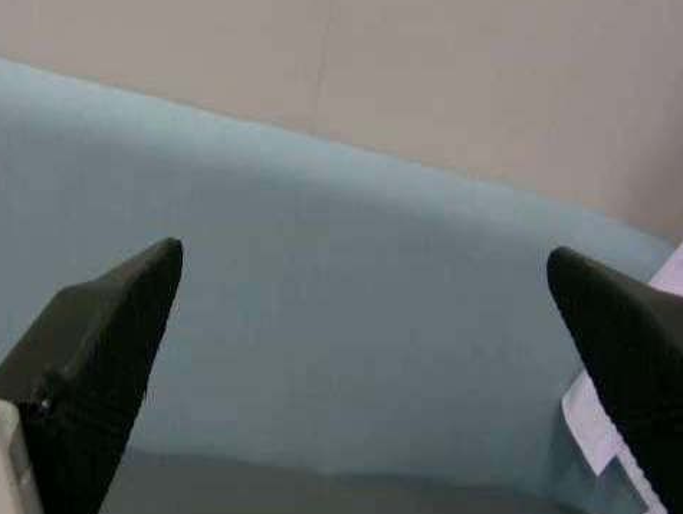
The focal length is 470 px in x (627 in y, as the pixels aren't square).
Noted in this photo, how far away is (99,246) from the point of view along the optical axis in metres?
0.621

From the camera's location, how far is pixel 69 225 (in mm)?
608

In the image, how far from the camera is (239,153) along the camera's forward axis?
1.988 feet

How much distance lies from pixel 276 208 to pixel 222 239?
0.084 metres

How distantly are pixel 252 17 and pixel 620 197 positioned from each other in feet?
1.999

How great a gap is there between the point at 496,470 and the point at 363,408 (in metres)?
0.264

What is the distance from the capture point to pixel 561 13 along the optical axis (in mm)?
665

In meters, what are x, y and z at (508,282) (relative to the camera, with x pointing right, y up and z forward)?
(0.249, -0.029, 0.701)

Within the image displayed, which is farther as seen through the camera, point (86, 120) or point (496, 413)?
point (496, 413)

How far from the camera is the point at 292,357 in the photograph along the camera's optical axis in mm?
703

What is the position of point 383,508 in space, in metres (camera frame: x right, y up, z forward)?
(0.065, -0.295, 0.725)

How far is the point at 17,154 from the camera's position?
0.576 metres

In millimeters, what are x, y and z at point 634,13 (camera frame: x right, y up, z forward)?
(417, 259, 671)

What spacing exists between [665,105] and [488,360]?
393mm

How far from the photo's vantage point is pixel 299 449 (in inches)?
29.51

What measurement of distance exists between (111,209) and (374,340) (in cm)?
40.2

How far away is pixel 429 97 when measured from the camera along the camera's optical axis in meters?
0.666

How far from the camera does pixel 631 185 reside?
29.68 inches

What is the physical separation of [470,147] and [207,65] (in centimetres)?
38.3
